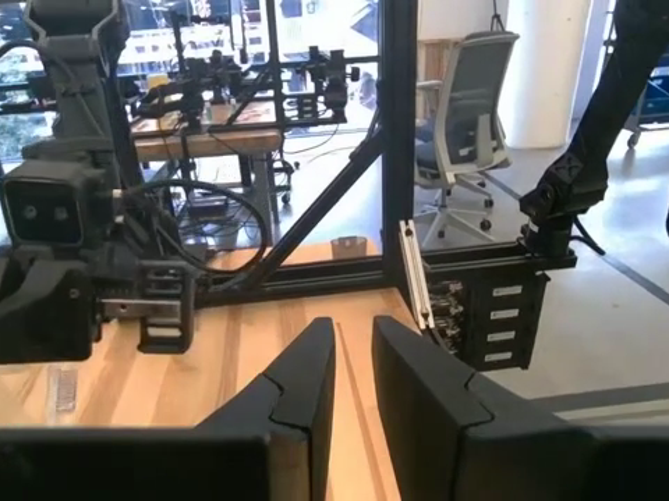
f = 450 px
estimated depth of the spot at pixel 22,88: 3553 millimetres
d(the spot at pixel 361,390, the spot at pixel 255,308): 223 millimetres
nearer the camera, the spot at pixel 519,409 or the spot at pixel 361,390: the spot at pixel 519,409
